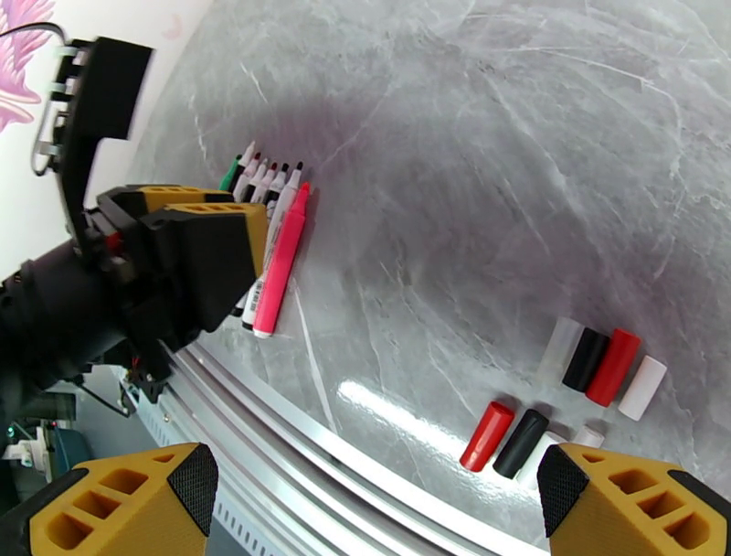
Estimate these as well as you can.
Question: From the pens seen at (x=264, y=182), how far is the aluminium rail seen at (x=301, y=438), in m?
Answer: Close to 0.208 m.

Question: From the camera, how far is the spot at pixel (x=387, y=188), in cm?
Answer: Estimated at 26.0 cm.

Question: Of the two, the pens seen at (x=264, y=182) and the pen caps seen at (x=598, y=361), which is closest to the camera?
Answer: The pen caps is in front.

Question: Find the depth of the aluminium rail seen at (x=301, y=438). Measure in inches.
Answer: It's about 10.5 in away.

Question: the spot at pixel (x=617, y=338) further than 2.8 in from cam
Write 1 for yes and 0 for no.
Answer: 1

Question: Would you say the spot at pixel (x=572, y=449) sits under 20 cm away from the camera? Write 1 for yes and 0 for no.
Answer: 1

